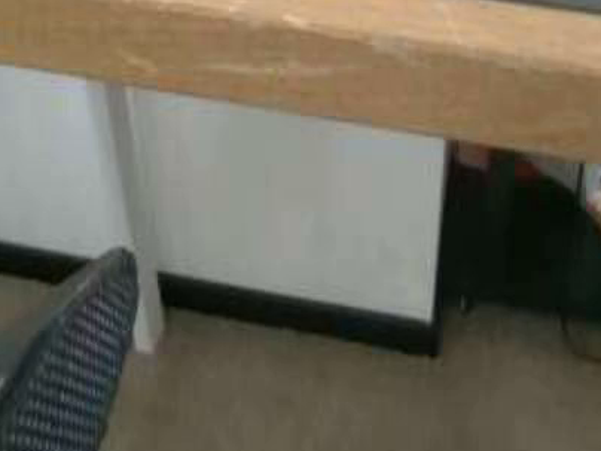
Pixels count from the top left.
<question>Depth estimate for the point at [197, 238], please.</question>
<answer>1123 mm</answer>
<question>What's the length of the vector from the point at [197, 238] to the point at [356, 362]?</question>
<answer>279 mm</answer>
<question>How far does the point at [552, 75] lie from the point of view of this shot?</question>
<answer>183 mm</answer>
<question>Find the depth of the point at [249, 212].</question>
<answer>1078 mm</answer>
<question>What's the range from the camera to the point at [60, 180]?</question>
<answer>1117 mm</answer>
